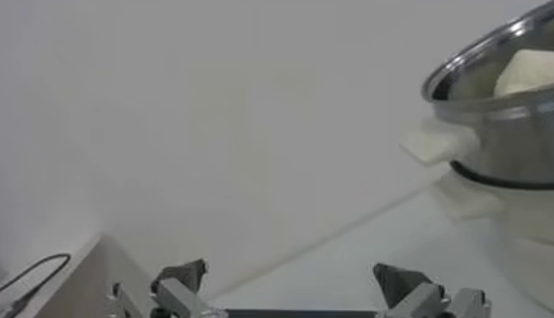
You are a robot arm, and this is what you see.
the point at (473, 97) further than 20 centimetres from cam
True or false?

True.

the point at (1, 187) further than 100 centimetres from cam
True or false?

False.

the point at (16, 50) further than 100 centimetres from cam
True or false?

False.

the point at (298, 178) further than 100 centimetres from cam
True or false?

False.

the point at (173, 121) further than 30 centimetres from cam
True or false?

True.

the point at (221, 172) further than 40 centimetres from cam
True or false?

True.

